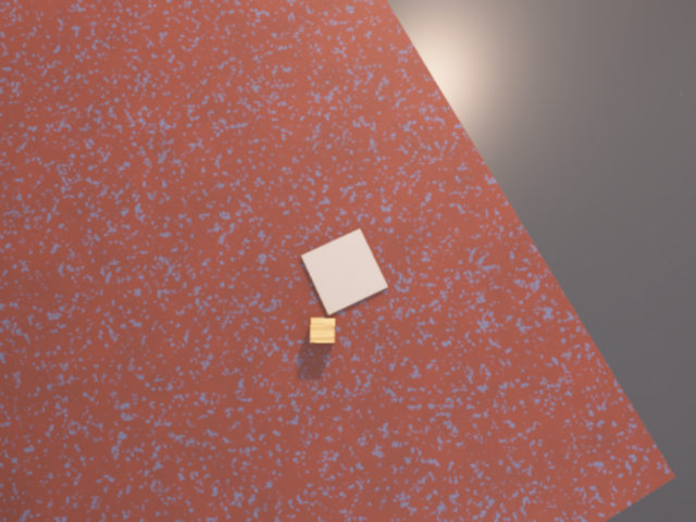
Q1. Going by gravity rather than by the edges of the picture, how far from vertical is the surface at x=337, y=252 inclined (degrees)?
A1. 90

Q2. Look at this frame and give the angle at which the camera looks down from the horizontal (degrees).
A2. 82

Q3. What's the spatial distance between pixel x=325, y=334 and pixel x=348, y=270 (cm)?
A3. 10.4

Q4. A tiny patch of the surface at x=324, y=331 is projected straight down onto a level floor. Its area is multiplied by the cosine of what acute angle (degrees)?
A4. 0

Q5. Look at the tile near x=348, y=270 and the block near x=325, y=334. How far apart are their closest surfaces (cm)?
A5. 0.6

